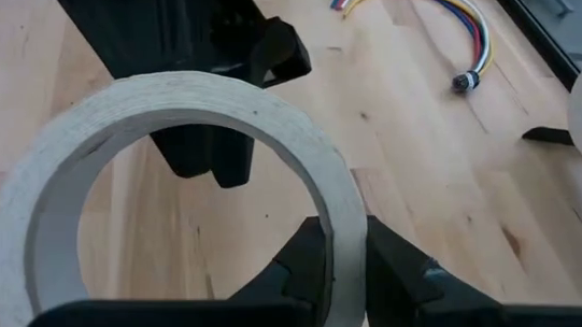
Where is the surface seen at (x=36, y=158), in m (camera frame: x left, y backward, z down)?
(0.062, -0.088, -0.001)

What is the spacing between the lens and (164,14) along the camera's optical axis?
0.114m

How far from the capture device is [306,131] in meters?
0.088

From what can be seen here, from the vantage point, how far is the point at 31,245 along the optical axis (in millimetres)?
90

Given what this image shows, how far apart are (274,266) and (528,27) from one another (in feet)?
1.970

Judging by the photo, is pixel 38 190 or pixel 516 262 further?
pixel 516 262

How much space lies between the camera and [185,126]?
0.370 ft

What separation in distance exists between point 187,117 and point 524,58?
527 millimetres

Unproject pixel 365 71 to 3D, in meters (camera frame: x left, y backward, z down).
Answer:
(-0.081, -0.373, -0.099)

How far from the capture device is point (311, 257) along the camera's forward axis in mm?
74

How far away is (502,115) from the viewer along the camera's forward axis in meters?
0.383

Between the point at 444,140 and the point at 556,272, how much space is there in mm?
150

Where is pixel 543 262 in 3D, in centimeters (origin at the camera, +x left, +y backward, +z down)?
(-21.9, -28.7, 8.6)

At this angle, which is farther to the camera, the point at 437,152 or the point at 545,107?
the point at 545,107

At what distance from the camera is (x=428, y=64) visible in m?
0.406

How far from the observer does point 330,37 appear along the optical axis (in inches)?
15.44

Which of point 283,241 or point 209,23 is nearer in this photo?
point 209,23

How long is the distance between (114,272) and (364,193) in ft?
0.618

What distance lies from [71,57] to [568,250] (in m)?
0.467

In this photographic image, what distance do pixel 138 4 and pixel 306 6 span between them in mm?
335

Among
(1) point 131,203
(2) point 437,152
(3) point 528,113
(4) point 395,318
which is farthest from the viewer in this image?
(3) point 528,113

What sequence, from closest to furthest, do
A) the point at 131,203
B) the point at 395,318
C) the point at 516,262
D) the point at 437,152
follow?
1. the point at 395,318
2. the point at 131,203
3. the point at 516,262
4. the point at 437,152

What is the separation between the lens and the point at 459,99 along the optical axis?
1.252 feet
